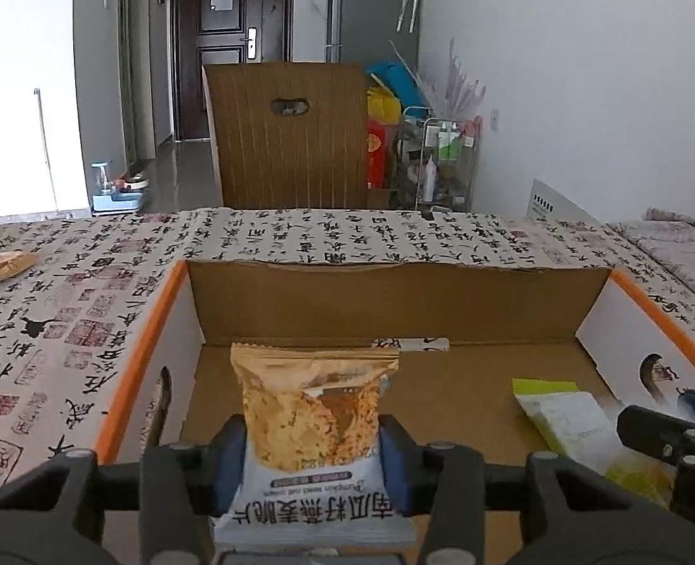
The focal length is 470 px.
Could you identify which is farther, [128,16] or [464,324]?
[128,16]

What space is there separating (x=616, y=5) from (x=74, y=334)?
136.5 cm

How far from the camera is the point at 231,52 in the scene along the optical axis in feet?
13.366

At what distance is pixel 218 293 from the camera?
1.021 feet

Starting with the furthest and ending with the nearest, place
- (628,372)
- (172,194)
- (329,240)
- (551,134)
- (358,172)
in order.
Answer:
(172,194), (551,134), (358,172), (329,240), (628,372)

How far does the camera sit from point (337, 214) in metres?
0.586

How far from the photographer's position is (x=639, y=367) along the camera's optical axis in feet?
0.939

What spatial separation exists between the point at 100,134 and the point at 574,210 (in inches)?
103.94

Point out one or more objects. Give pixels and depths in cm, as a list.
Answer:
- patterned tablecloth [71,291]: 38.7 cm
- open cardboard box [387,291]: 32.5 cm
- orange-and-white oat crisp packet [314,437]: 12.2 cm
- yellow-green packet [564,418]: 25.4 cm

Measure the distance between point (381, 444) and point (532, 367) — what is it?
0.812 ft

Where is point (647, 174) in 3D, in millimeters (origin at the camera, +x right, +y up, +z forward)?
(723, 268, 949)

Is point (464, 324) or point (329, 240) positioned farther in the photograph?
point (329, 240)

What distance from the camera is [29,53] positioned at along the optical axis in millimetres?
1931

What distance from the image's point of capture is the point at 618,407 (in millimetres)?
292

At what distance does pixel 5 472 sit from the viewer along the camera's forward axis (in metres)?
0.204

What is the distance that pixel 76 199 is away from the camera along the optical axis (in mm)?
2402

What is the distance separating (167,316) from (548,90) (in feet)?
4.922

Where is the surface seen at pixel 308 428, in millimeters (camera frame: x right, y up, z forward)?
(-10, -39, 123)
